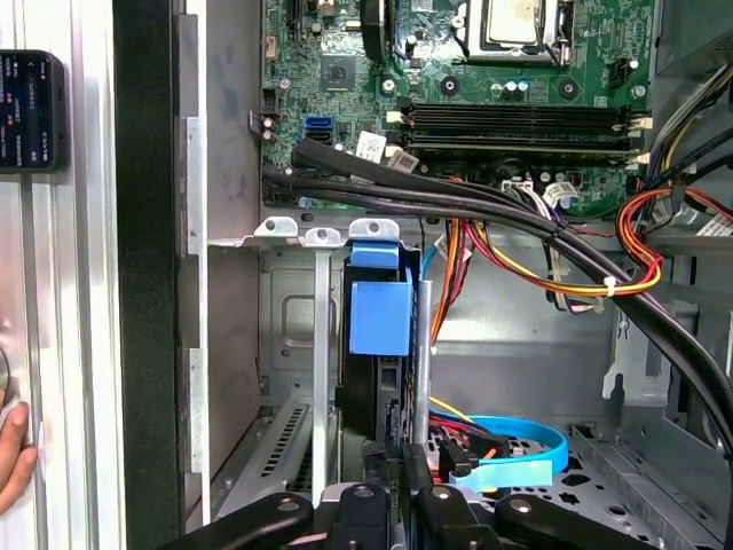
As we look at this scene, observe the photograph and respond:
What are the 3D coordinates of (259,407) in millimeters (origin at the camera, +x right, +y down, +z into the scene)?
(-74, 87, 310)

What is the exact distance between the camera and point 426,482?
12.0 cm

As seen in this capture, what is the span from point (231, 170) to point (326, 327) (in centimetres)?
12.6

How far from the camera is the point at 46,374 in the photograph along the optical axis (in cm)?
33.4

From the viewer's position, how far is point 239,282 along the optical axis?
10.74 inches

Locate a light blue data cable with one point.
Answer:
(529, 471)

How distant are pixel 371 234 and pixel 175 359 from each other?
0.077 m

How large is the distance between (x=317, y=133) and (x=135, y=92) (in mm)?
158

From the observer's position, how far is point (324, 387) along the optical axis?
16.7 cm

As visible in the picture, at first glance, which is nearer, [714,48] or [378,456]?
[378,456]

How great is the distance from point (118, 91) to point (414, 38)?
7.90 inches

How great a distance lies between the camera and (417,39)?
284mm

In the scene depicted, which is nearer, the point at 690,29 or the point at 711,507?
the point at 711,507

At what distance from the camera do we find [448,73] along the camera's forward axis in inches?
11.26

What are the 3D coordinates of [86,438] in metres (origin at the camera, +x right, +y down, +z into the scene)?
(-0.211, 0.119, 0.337)

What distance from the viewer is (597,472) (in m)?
0.263

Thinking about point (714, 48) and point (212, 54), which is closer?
point (212, 54)

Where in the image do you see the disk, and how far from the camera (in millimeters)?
(384, 383), 168 millimeters

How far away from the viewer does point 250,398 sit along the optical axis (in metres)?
0.287
